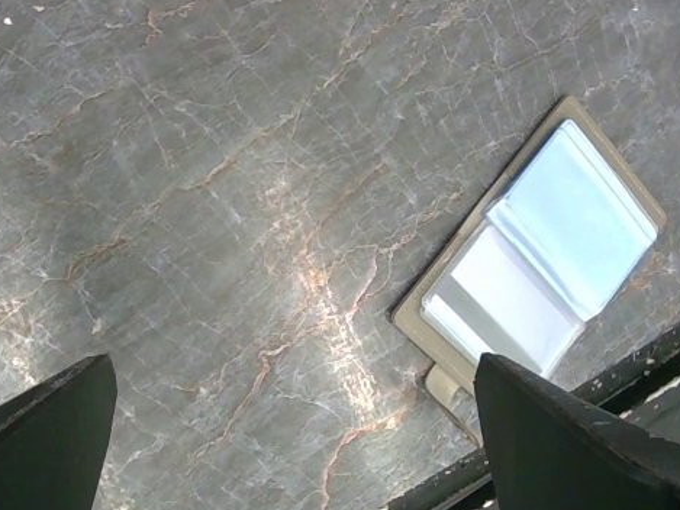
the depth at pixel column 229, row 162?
29.1 centimetres
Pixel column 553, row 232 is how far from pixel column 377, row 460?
15.7 centimetres
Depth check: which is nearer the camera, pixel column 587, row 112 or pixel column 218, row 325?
Pixel column 218, row 325
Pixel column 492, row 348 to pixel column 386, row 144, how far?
12.4 centimetres
